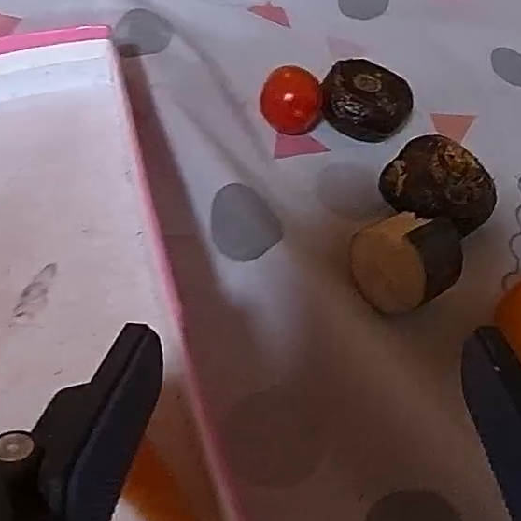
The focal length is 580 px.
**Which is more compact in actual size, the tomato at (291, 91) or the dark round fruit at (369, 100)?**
the tomato

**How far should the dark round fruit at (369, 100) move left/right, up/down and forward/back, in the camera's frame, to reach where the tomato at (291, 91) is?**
left 3.4 cm; up 0.2 cm; back 1.0 cm

